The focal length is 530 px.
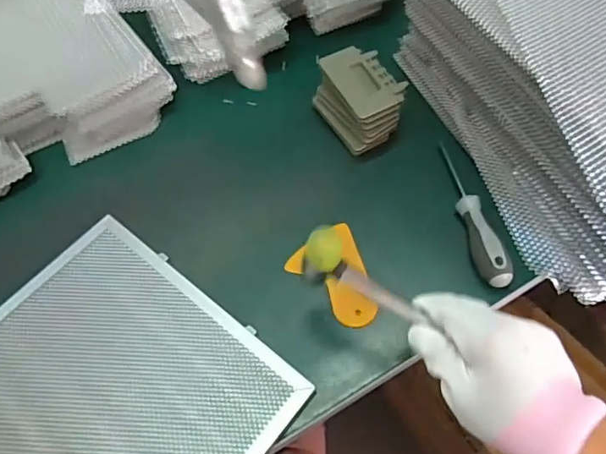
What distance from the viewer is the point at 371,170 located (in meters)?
0.527

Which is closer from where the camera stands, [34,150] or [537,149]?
[537,149]

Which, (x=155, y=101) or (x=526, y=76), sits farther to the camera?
(x=155, y=101)

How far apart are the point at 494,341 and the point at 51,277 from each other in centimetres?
38.1

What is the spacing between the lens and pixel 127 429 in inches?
16.76

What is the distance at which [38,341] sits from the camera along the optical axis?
0.464m

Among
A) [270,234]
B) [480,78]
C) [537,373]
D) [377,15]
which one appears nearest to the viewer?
[537,373]

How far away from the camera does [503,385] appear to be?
30.0cm

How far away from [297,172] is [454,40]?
19.6 centimetres

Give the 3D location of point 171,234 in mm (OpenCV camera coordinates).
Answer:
(-123, 6, 506)

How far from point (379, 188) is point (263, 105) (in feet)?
0.506

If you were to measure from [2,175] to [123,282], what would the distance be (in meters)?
0.164

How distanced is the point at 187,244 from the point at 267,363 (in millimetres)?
141

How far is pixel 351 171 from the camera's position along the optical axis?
0.529 m

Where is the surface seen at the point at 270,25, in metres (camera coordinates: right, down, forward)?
(-0.034, -0.211, 0.544)

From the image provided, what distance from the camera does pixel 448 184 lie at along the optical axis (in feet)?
1.626

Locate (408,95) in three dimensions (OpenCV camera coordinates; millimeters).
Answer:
(113, -141, 554)

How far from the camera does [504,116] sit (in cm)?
44.5

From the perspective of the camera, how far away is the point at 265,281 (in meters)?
0.495

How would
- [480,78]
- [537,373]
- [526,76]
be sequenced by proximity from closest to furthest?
1. [537,373]
2. [526,76]
3. [480,78]

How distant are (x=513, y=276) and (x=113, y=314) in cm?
34.1

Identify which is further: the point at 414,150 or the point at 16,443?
the point at 414,150

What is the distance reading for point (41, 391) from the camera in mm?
445
